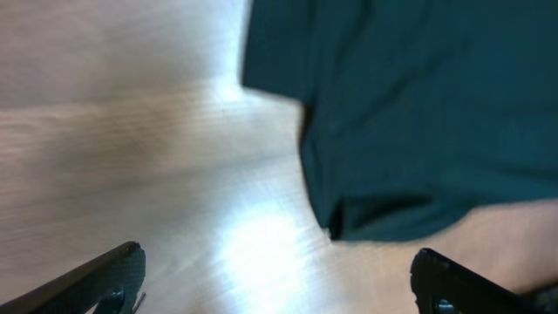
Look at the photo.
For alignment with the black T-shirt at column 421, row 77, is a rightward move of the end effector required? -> yes
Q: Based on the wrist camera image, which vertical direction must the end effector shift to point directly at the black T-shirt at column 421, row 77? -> up
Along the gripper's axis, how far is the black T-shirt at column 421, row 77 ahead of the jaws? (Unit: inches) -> 9.0 inches
